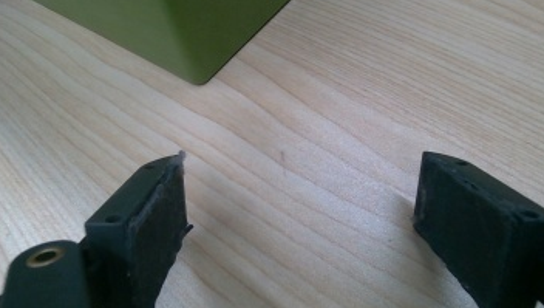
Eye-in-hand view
How far off is the surface at (189, 129) from the surface at (234, 304)? No need to be exact.
=> Close to 67 mm.
Check whether the distance from the camera to the surface at (354, 144) is below 300 mm.
=> yep
depth of the surface at (530, 6)
No need to be exact.
=> It's 151 mm away.
Distance of the surface at (189, 129) from the lens? No need to be exact.
=> Estimated at 133 mm.
In this picture, how far from the camera is the surface at (124, 39)? No need to be exact.
=> That's 148 mm.
How far away from the viewer does the surface at (193, 50) sit? No need to be exact.
=> The depth is 127 mm.
